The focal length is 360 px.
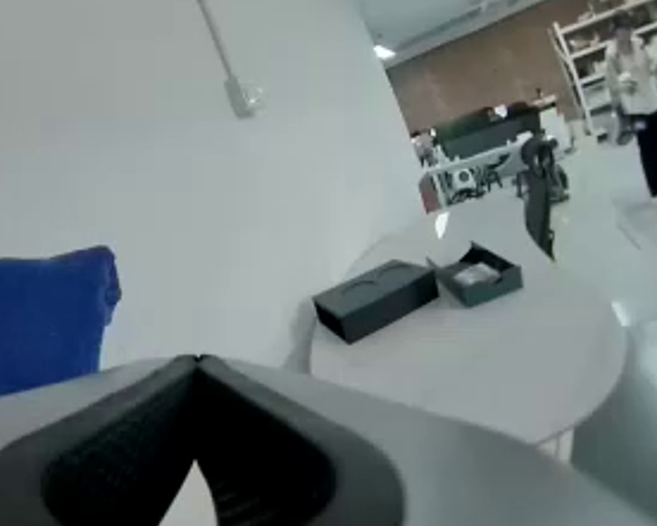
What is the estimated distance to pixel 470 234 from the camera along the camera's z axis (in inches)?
45.24

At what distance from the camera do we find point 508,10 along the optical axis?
4875 millimetres

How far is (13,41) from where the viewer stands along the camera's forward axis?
30.9cm

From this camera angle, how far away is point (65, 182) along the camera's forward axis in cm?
39.2

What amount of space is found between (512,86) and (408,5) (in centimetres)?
233.1

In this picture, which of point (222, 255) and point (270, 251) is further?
point (270, 251)

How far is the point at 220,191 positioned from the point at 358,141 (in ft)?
3.19

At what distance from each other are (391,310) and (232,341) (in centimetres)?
33.8

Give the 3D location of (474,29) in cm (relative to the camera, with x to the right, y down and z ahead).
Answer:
(261.2, -354.2, 522.5)

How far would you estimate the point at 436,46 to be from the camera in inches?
219.14

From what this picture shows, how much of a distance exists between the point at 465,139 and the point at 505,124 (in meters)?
0.50

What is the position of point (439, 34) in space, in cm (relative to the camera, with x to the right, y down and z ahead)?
(207.7, -362.6, 545.0)

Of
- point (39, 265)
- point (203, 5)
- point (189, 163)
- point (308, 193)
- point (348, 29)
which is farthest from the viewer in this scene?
point (348, 29)

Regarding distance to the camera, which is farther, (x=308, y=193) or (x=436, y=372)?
(x=308, y=193)

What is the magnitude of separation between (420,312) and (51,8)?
3.022ft

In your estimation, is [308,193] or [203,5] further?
[308,193]

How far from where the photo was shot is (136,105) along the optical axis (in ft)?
1.69

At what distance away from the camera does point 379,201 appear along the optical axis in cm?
160.1

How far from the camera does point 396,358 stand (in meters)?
0.69

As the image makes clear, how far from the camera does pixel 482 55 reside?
5.36 metres

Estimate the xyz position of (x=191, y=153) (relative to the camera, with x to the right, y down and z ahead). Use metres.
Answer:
(-0.254, -0.207, 0.627)

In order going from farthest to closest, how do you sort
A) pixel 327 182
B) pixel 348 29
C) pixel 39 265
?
1. pixel 348 29
2. pixel 327 182
3. pixel 39 265

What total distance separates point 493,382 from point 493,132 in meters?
4.15
